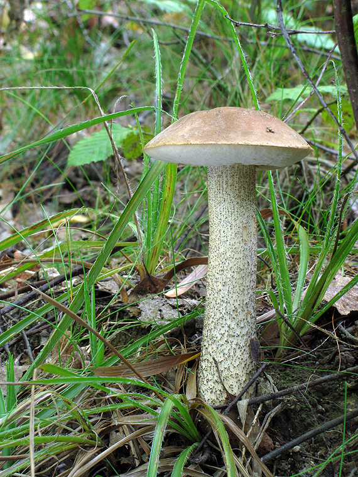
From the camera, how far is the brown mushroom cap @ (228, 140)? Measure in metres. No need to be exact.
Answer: That's 0.19 metres.
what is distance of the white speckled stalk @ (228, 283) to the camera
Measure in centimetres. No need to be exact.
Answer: Looks like 23 centimetres.
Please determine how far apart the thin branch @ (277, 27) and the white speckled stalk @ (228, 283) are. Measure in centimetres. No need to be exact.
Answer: 14 centimetres or so.
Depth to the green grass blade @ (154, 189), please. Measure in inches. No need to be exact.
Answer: I'd say 11 inches.
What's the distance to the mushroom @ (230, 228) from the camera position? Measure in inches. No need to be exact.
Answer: About 9 inches from the camera.
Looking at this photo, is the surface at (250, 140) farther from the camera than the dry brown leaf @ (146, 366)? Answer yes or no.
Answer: No.
